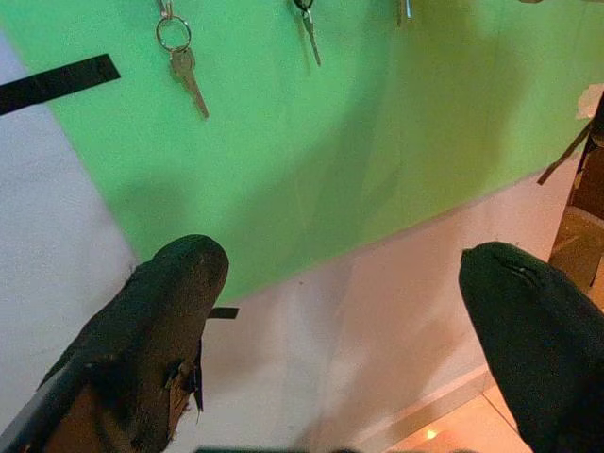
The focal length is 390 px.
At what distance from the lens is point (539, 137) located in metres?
0.51

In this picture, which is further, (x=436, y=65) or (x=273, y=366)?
(x=273, y=366)

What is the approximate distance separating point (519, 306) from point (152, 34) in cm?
27.4

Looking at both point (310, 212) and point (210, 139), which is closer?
point (210, 139)

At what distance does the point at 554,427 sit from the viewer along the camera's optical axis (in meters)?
0.07

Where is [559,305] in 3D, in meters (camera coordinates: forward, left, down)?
(0.069, -0.046, 0.014)

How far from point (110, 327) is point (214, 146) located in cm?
27.3

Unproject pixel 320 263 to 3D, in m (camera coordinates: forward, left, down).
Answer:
(0.452, -0.017, 0.043)

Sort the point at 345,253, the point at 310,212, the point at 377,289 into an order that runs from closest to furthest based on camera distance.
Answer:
the point at 310,212, the point at 345,253, the point at 377,289

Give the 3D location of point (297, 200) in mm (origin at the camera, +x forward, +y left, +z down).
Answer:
(386, 8, -27)

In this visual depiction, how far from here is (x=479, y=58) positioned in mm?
392

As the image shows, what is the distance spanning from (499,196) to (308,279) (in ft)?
0.98

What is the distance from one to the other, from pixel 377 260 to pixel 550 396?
16.97 inches

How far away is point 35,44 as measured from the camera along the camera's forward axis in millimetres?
236

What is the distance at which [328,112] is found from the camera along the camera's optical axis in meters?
0.35

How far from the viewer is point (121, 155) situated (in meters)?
0.29

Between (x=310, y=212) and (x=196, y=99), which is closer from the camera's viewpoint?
(x=196, y=99)

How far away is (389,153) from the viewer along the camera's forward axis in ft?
1.33

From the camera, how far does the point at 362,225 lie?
1.465ft

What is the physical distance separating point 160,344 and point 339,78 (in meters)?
0.31

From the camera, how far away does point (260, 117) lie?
0.32 metres

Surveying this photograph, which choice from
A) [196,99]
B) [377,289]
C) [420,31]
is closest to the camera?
[196,99]
